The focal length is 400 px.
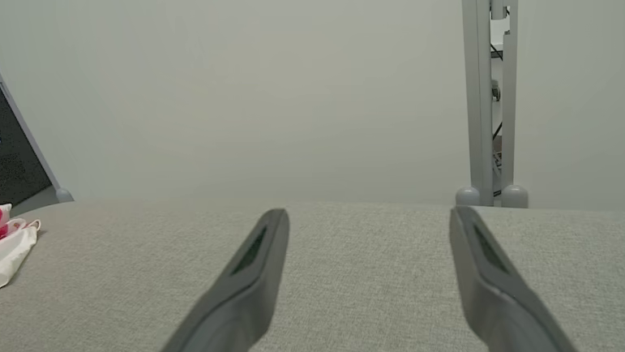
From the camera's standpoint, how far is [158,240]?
400 millimetres

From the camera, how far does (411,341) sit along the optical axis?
0.713 ft

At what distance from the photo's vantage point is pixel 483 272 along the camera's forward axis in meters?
0.080

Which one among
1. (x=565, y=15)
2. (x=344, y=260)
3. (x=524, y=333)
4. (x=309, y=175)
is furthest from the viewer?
(x=309, y=175)

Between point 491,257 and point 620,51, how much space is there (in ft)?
1.756

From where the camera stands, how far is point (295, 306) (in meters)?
0.265

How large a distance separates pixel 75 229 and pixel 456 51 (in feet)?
1.715

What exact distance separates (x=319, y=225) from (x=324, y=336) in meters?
0.141

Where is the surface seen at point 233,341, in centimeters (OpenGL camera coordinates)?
(-1.4, -3.0, -7.6)

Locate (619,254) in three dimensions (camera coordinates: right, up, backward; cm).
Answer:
(20.5, -5.3, -24.5)

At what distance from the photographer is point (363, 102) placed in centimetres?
62.2

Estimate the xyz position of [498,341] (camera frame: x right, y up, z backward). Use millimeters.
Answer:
(35, -31, -73)

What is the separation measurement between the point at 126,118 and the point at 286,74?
38.5 cm

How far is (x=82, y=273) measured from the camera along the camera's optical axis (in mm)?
368

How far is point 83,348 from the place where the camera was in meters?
0.274

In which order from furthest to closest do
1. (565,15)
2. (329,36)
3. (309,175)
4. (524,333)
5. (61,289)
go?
(309,175) > (329,36) > (565,15) > (61,289) > (524,333)

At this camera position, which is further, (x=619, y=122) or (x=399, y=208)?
(x=619, y=122)

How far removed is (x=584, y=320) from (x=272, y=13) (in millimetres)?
566

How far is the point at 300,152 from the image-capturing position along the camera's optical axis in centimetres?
71.5

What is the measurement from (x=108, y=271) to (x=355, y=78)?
1.357ft

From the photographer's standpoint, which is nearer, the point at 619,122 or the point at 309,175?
the point at 619,122

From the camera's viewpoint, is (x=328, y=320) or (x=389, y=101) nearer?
(x=328, y=320)

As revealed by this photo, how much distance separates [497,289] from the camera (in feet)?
0.247
